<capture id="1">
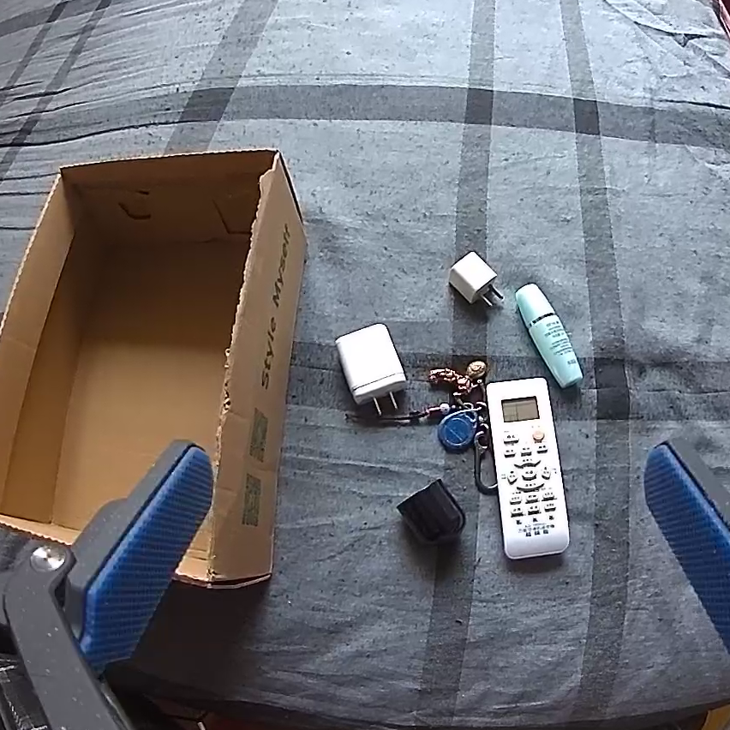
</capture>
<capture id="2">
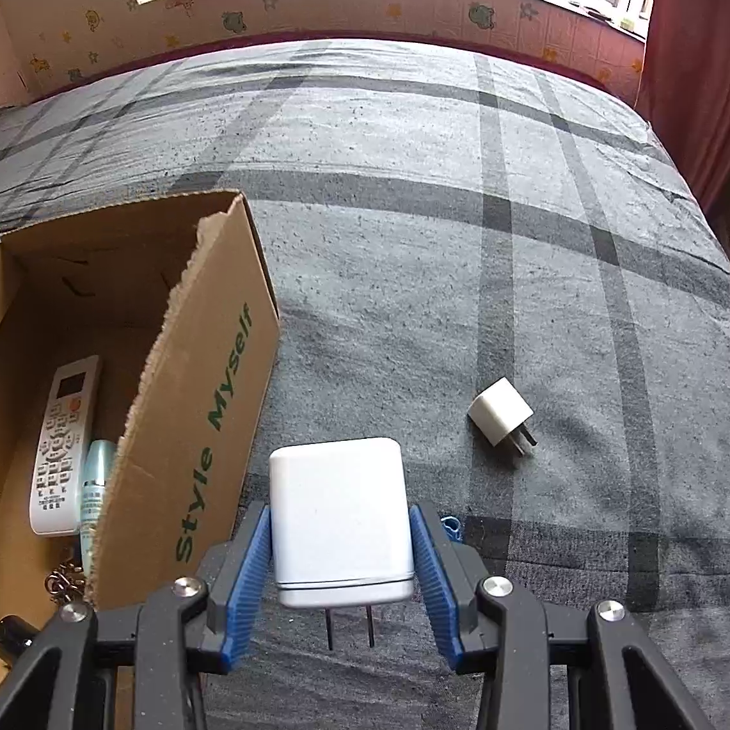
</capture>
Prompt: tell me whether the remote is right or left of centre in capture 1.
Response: Right.

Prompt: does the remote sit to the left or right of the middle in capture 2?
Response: Left.

